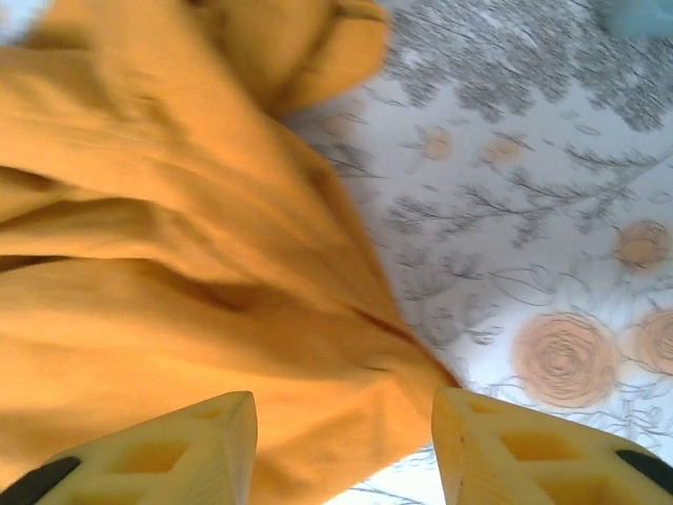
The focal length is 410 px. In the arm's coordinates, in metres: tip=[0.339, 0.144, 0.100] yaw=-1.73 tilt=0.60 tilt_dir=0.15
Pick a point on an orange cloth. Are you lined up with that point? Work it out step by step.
Orange cloth: pixel (187, 258)
Spot straight below the gripper: (370, 377)
Error right in the image ≈ -0.065 m
Error up in the image ≈ 0.041 m
Image right, in the arm's axes = (cos(yaw), sin(yaw)) = (cos(-1.73), sin(-1.73)) = (-0.159, -0.987)
Image up, in the arm's axes = (-sin(yaw), cos(yaw)) = (0.987, -0.159)
Move = error right · image right + error up · image up = -0.065 · (-0.159, -0.987) + 0.041 · (0.987, -0.159) = (0.051, 0.058) m
New position = tip + move = (0.339, 0.144) + (0.051, 0.058) = (0.390, 0.202) m
Distance to move = √(0.051² + 0.058²) = 0.077 m
Lined up (within 0.02 m)? 0.077 ≥ 0.02, so no
